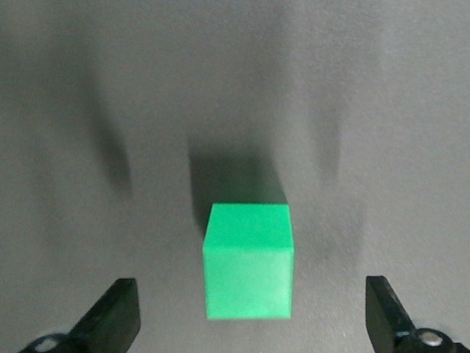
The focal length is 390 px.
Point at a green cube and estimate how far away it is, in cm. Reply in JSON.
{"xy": [249, 246], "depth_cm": 15.0}
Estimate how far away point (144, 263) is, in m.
0.19
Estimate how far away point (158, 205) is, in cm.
17.7
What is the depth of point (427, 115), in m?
0.17
